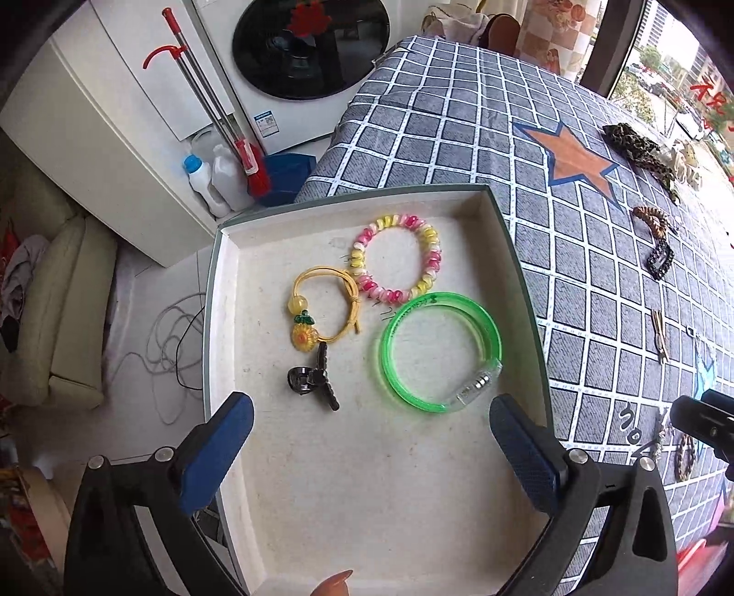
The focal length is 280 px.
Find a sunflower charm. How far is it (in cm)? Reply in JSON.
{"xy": [304, 336], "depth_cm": 18.5}
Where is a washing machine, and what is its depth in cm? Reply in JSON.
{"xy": [289, 83], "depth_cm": 68.5}
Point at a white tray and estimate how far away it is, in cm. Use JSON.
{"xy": [401, 495], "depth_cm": 15.7}
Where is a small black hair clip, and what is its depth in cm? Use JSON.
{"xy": [304, 379], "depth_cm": 17.7}
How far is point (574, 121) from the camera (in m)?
0.26
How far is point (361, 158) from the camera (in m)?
0.24
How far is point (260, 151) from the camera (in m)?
0.92
